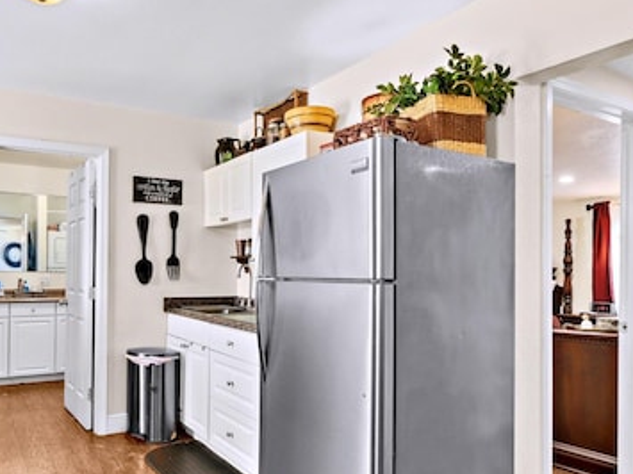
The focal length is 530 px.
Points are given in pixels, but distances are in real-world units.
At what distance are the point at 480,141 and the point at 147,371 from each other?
2594 millimetres

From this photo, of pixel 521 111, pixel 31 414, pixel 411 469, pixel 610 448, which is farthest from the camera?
pixel 31 414

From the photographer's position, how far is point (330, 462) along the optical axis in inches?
76.8

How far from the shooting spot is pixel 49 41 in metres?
2.73

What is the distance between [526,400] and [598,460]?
4.86 ft

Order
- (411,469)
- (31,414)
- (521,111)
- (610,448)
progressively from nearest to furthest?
(411,469) < (521,111) < (610,448) < (31,414)

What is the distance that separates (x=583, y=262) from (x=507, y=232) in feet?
21.8

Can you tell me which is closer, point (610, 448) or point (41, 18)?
point (41, 18)

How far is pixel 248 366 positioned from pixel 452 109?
1.65m

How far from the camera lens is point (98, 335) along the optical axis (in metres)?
3.69

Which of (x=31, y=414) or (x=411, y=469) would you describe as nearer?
(x=411, y=469)

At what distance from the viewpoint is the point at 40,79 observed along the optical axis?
3257 mm

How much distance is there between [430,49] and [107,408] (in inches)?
124

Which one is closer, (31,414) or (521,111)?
(521,111)

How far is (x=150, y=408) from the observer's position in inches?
140

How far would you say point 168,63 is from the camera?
10.2 feet

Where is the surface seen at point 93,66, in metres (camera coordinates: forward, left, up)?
(3.10, 1.35, 1.03)

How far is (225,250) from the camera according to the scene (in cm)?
433

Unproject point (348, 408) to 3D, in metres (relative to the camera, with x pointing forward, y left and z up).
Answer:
(1.89, -0.11, -0.62)

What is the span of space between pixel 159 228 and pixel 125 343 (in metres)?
0.92

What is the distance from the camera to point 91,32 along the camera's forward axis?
2.66m

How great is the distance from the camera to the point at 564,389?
12.1 ft

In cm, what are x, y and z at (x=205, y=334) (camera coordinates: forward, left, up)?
(342, 75, -65)
